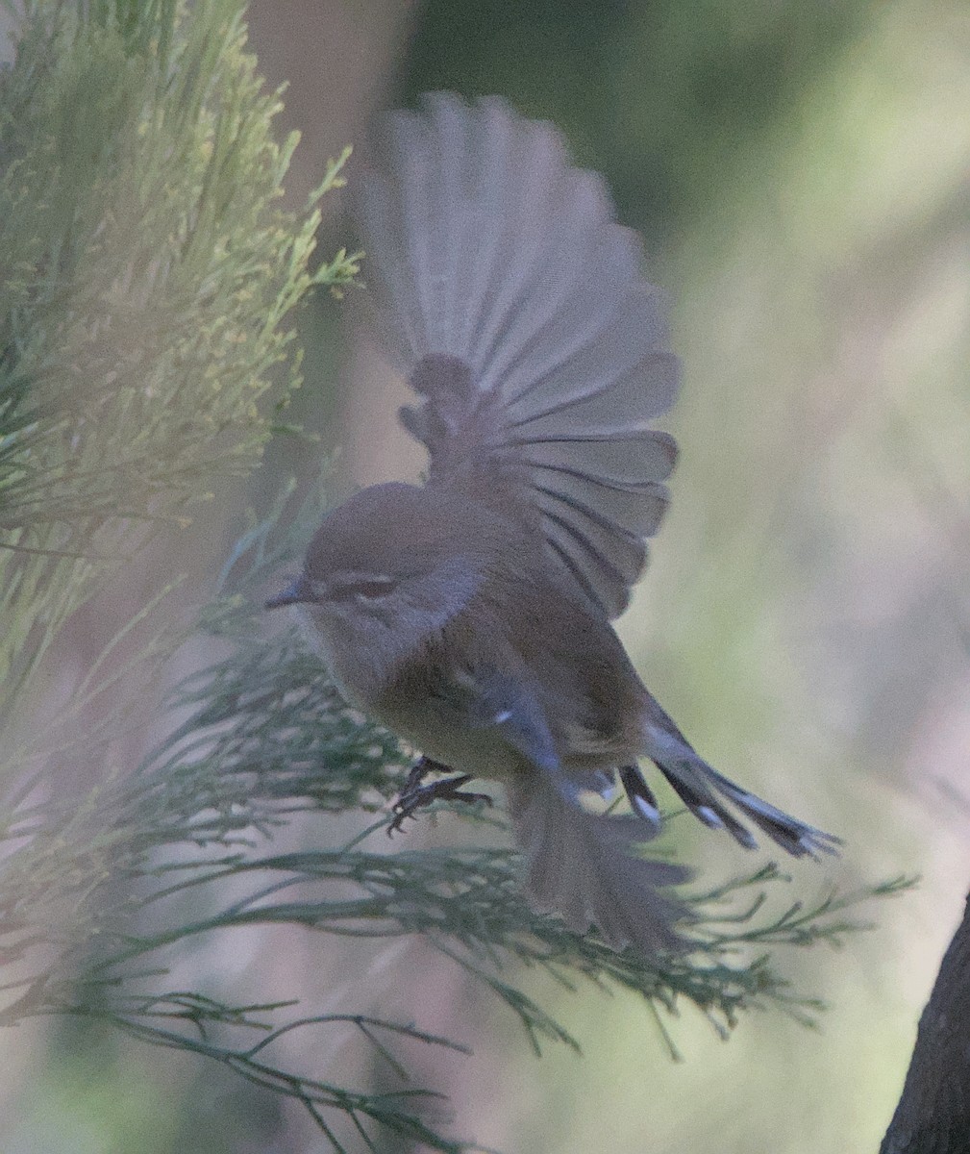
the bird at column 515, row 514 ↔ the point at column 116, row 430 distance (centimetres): 9.8
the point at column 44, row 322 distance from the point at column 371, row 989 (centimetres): 22.9
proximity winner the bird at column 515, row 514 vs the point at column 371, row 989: bird at column 515, row 514
